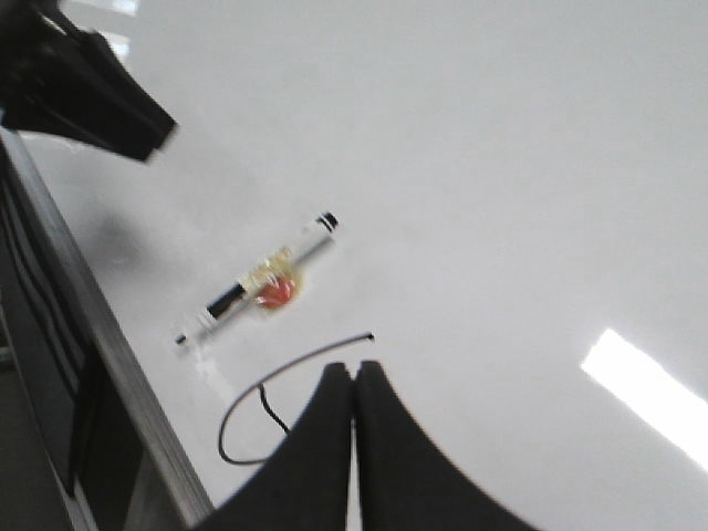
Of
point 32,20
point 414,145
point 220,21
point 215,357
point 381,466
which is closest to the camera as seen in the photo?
point 381,466

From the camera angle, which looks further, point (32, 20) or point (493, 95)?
point (493, 95)

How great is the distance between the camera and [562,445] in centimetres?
29.2

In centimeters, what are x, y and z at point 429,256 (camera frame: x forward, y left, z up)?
(36.7, -4.8, -0.1)

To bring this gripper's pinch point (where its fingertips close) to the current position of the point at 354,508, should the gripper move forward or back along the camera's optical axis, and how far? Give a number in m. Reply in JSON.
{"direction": "back", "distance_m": 0.026}

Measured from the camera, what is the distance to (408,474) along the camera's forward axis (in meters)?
0.072

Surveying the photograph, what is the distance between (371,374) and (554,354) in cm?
24.3

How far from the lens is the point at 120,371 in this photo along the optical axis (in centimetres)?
37.6

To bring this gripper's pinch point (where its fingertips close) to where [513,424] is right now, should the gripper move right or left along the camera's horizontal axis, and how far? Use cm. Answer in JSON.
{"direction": "right", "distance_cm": 8.6}

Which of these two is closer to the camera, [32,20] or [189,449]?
[32,20]

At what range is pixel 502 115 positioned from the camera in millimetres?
406

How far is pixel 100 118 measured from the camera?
293 millimetres

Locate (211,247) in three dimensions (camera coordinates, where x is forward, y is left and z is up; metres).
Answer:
(0.419, 0.113, 0.005)

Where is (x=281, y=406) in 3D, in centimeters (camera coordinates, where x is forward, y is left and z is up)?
(34.1, 4.8, -9.6)

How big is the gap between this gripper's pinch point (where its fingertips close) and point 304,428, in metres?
0.034

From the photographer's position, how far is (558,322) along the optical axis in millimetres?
324

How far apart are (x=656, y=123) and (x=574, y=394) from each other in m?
0.194

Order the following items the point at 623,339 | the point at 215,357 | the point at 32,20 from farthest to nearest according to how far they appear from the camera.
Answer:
1. the point at 215,357
2. the point at 623,339
3. the point at 32,20

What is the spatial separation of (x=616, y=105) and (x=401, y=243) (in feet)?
0.586

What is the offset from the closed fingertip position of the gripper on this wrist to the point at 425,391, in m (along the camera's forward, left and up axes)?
(0.207, -0.039, -0.050)

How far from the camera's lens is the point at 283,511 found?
64mm

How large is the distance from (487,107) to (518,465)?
10.04 inches

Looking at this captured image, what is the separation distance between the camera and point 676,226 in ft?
1.086

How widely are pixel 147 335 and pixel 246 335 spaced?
7.7cm

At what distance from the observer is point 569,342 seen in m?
0.316

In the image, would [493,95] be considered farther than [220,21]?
No

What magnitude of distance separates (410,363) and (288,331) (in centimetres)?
8.7
